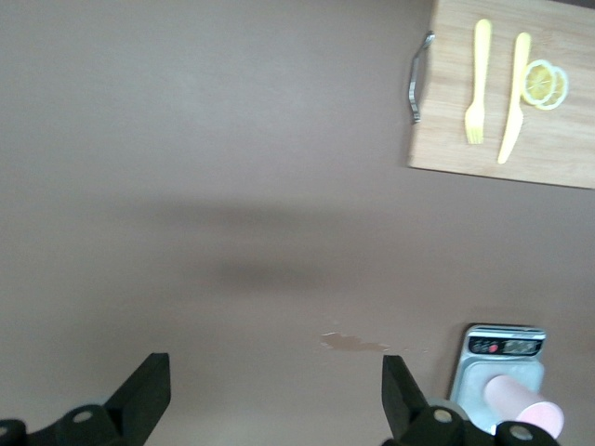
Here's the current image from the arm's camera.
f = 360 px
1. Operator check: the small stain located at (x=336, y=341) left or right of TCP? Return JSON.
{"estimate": "right"}
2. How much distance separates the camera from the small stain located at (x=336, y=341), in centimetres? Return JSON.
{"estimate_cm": 56.1}
